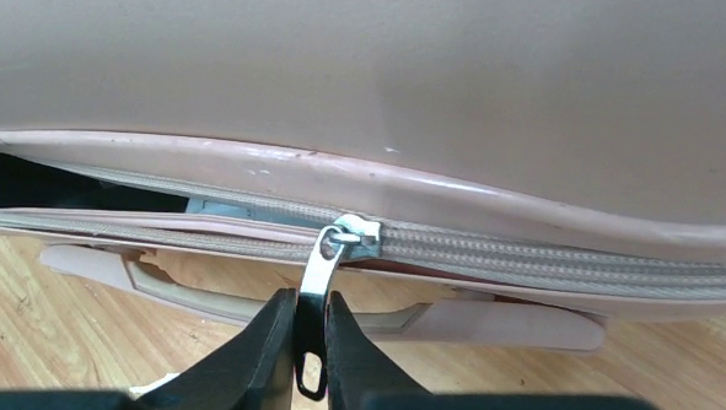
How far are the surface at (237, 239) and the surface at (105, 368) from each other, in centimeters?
19.1
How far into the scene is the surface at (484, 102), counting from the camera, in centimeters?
8.9
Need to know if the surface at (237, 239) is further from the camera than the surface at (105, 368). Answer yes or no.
no
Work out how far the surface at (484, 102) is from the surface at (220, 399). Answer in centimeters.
6.2
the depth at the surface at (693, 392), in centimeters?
19.7
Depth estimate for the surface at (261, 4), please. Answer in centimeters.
8.6
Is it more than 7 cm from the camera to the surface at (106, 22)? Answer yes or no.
yes
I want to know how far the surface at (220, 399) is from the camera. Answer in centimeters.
7.1
